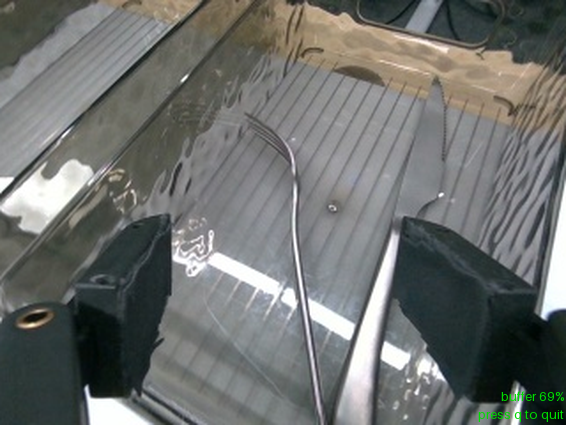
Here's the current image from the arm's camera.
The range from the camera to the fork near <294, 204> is 22.3 cm.
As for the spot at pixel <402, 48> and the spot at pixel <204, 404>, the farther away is the spot at pixel <402, 48>.
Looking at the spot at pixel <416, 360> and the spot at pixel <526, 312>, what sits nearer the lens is the spot at pixel <526, 312>.
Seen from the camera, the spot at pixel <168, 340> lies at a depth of 18.4 cm.
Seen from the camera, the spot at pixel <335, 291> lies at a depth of 19.9 cm.
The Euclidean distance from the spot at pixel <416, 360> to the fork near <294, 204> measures 9.9 cm.
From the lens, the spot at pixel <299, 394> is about 17.5 cm away.
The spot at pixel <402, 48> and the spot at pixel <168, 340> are 23.6 cm apart.
